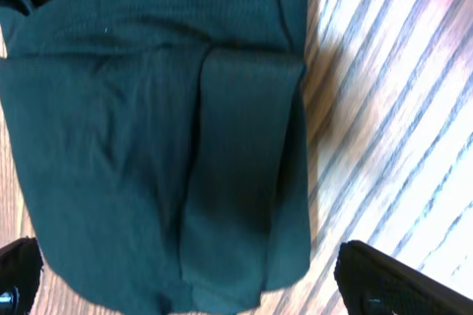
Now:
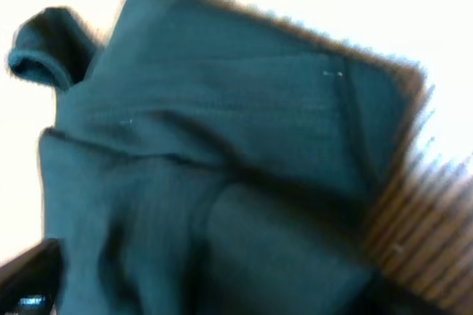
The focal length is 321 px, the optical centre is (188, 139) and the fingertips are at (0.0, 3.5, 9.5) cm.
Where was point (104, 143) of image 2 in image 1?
[85, 50]
